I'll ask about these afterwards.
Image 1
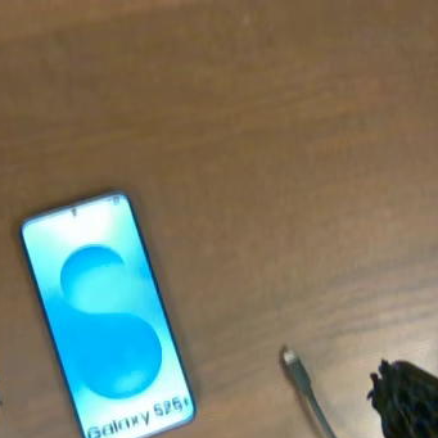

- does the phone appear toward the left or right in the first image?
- left
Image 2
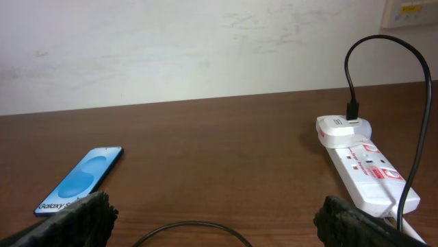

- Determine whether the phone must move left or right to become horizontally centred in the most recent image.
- right
